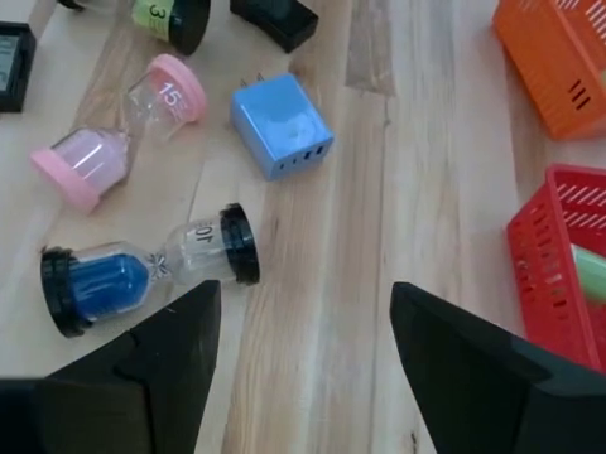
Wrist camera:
The orange basket near (566, 37) doesn't move. Which direction in the frame, up or down, does the blue block near (277, 120) have to travel to reach it?
Up
Versus the blue block near (277, 120), is the pink timer near (83, 163) further right or further left in the image?
Left
Is it more than 20 centimeters in a straight line from the gripper's fingertips to the black-capped blue sand timer near (97, 279)? True or false?
False
